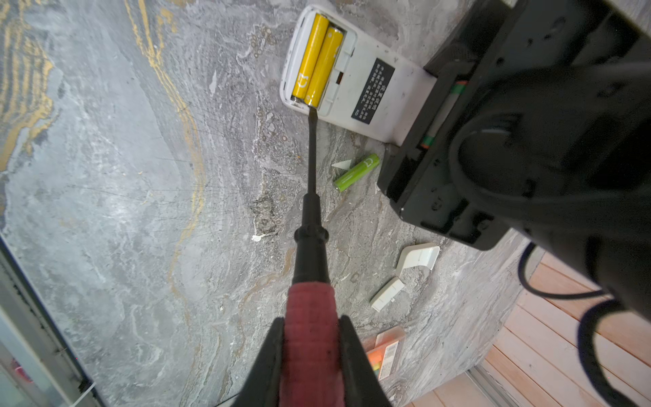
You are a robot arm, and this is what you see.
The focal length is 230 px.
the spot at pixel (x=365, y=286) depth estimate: 276 millimeters
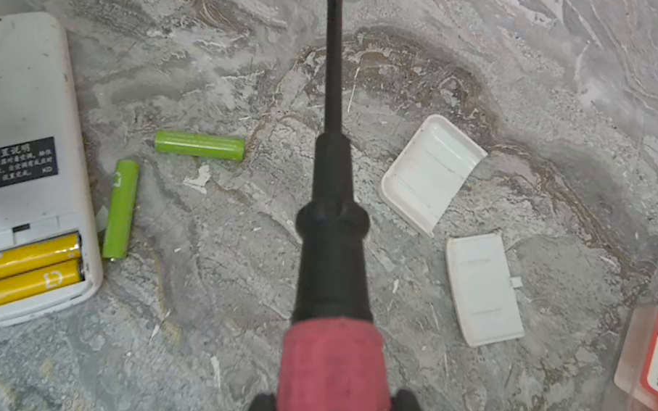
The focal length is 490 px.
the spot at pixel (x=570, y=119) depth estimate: 284 millimeters
